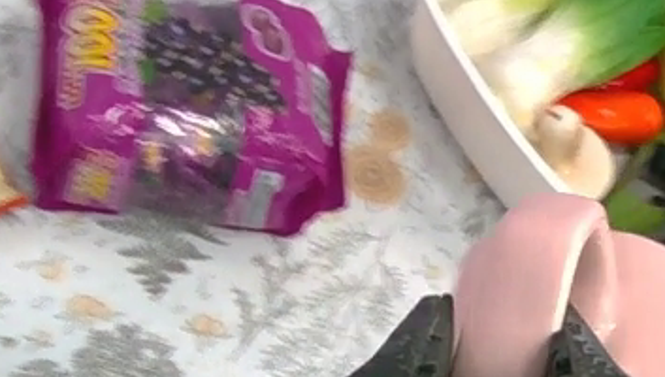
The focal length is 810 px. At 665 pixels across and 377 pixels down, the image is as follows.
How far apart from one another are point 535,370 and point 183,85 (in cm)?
35.2

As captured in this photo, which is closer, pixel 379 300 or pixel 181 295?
pixel 181 295

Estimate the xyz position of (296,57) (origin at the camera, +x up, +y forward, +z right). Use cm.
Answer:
(7.5, 48.5, -1.8)

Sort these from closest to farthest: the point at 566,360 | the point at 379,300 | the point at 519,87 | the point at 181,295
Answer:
the point at 566,360, the point at 181,295, the point at 379,300, the point at 519,87

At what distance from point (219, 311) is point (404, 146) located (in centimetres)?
17.9

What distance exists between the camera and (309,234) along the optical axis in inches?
20.07

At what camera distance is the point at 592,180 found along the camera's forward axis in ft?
1.75

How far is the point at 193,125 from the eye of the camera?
0.44 m

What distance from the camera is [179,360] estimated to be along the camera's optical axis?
448mm

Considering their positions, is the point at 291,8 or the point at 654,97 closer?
the point at 291,8

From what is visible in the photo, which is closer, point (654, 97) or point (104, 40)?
point (104, 40)

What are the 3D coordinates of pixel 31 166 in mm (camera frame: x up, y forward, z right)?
(10, 454, -149)

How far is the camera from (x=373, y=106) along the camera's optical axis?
57.8 cm

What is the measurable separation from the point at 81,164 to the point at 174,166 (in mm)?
42

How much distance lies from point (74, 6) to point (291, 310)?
0.20m

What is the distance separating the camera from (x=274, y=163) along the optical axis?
0.45 meters

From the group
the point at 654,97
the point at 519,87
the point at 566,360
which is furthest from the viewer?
the point at 654,97

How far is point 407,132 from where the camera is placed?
575 millimetres

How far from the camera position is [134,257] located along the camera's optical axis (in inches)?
18.48

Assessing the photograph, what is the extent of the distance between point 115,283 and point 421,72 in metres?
0.25

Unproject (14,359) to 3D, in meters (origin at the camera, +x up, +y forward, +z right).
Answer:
(-0.083, 0.426, -0.149)

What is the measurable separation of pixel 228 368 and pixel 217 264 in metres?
0.06

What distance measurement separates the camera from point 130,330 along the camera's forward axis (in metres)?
0.45
